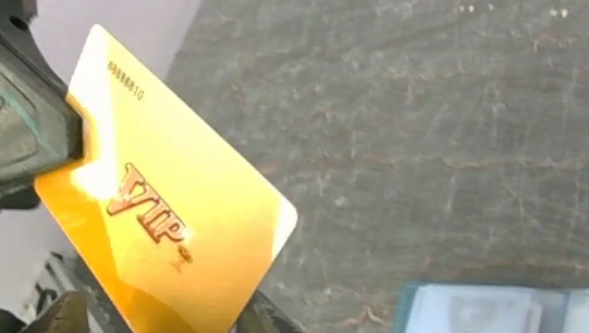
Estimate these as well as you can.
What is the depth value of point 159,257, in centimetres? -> 14.6 centimetres.
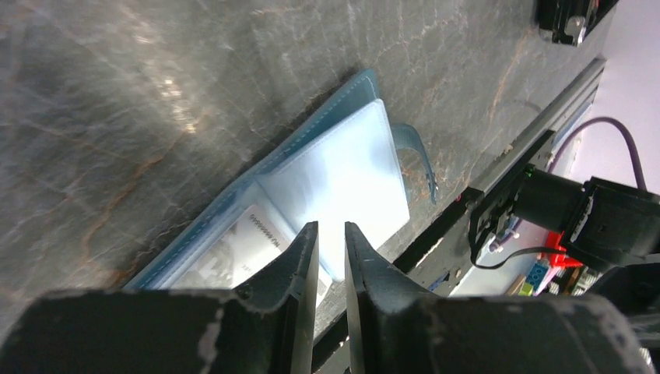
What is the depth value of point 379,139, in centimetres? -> 16.2 centimetres.
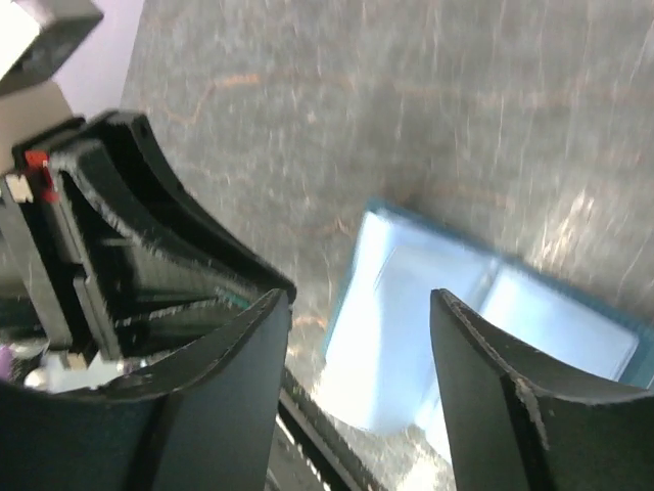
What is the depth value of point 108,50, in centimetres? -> 60.9 centimetres.
